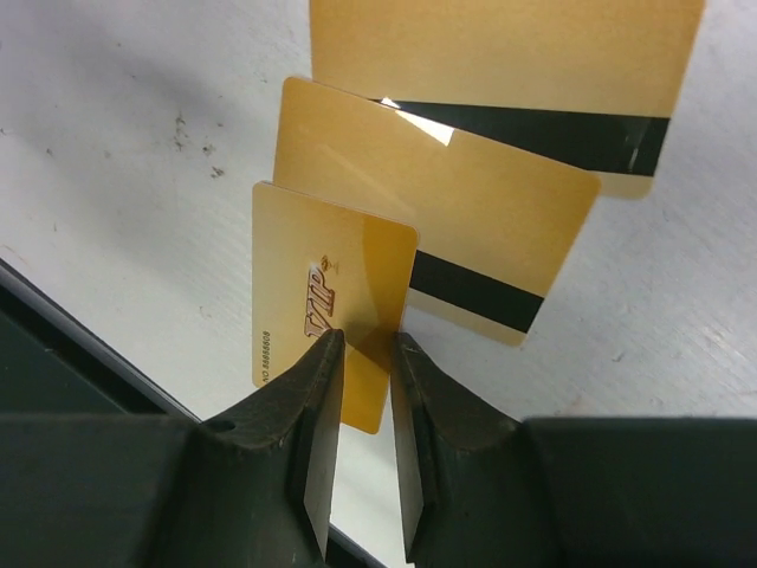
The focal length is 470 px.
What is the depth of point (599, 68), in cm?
9.9
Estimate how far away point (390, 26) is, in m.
0.110
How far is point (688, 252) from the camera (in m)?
0.108
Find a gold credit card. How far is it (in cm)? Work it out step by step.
Location: (498, 212)
Opposite edges: (274, 166), (562, 262)
Size in the image = √((562 - 274)² + (262 - 166)²) = 304 px
Real size ≈ 8.5 cm
Depth = focal length × real size / size in the image = 470 × 8.5 / 304 = 13.1 cm
